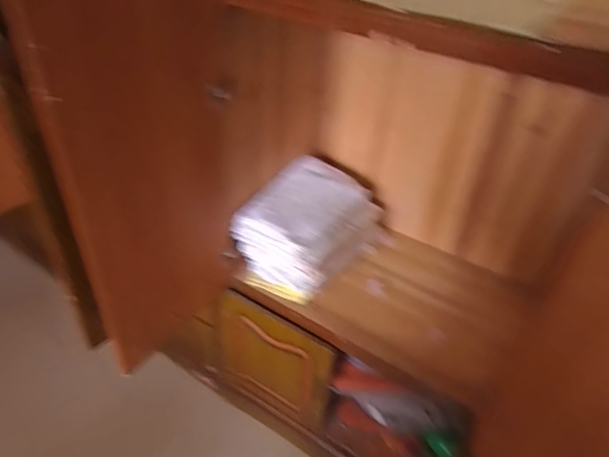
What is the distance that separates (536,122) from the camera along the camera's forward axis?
1025mm

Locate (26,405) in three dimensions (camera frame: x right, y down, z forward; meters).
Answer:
(-1.108, 0.705, 1.831)

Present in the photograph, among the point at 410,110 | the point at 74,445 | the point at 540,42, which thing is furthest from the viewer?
the point at 74,445

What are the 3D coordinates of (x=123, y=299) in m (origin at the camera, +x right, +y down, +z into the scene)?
(-0.477, 0.187, 1.210)

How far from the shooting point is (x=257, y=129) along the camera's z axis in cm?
108.6

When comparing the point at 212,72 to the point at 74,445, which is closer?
the point at 212,72

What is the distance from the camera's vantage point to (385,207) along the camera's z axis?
135.6cm

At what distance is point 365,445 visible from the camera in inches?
51.90

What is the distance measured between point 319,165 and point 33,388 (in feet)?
4.945

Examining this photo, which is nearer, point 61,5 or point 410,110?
point 61,5

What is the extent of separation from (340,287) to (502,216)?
45.3 centimetres

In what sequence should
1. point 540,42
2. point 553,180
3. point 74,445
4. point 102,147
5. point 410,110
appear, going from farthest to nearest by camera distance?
point 74,445, point 410,110, point 553,180, point 102,147, point 540,42

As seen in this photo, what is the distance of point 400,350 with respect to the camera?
3.536 ft

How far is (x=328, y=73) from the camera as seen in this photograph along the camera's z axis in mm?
1125

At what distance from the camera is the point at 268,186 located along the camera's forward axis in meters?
1.192

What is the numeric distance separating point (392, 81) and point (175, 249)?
2.270ft

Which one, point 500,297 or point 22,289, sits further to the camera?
point 22,289

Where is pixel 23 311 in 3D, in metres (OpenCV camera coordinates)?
(-1.173, 0.346, 1.916)

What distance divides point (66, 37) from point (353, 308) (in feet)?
2.652

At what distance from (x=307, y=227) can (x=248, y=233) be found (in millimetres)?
141

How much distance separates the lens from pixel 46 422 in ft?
5.900

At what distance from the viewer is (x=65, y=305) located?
1.947 meters

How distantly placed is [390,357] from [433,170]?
509 millimetres
